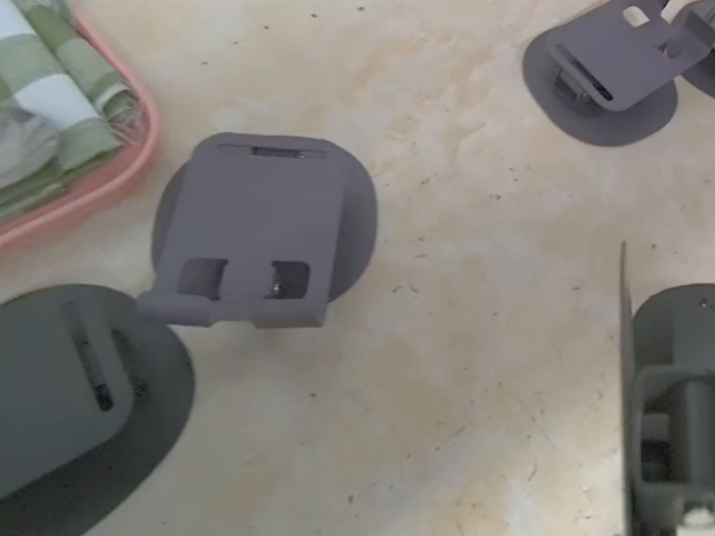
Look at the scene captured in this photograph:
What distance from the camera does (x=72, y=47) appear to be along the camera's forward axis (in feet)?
1.07

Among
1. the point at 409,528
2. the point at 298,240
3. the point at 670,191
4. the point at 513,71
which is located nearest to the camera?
the point at 409,528

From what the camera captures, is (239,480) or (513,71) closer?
(239,480)

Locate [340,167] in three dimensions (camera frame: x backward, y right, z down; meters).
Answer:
(-0.290, -0.005, -0.038)

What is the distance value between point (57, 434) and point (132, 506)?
31mm

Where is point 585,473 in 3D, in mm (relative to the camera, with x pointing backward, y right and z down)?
(-247, 84, 74)

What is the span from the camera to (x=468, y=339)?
10.79 inches

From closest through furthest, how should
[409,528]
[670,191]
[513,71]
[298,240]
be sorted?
[409,528] → [298,240] → [670,191] → [513,71]

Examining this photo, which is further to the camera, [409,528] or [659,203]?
[659,203]

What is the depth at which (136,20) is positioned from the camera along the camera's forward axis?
0.35m

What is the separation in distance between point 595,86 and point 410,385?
0.16 meters

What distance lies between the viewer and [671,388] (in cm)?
8.4

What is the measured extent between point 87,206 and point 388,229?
0.11 meters

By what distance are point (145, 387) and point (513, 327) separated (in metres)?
0.13

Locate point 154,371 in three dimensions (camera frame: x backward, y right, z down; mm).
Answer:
(-276, -63, 32)

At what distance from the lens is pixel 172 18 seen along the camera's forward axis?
353mm

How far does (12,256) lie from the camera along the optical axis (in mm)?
301

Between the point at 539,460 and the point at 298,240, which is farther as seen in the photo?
the point at 298,240

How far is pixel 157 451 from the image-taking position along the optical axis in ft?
0.87

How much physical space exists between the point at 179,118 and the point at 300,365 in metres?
0.12

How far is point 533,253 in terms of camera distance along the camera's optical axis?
11.35 inches

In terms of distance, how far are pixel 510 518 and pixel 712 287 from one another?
11.5 cm

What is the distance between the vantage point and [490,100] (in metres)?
0.33
